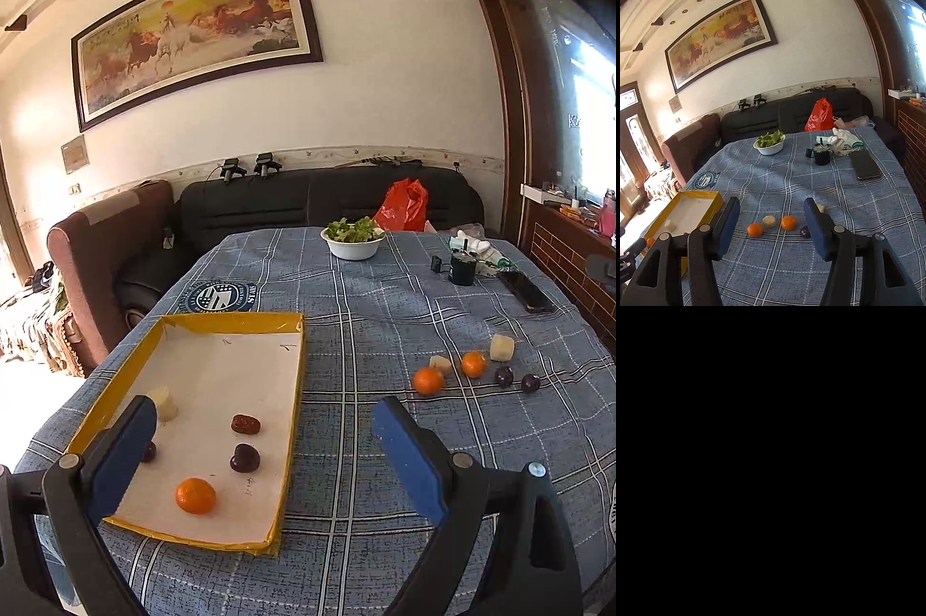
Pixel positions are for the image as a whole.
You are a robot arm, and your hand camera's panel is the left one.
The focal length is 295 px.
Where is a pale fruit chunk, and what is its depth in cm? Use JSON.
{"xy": [165, 404], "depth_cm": 31.3}
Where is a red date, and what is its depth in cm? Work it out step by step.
Position in the image: (245, 425)
Opposite edges: (231, 422), (261, 427)
Size in pixels = sqrt((261 - 231)^2 + (427 - 422)^2) = 30 px
Real size ≈ 3.2 cm
Depth = focal length * real size / size in pixels = 295 * 3.2 / 30 = 31.5 cm
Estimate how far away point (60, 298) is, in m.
1.582
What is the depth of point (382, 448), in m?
0.261
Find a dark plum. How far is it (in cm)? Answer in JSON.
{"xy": [245, 458], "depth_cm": 25.2}
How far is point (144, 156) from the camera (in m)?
1.803
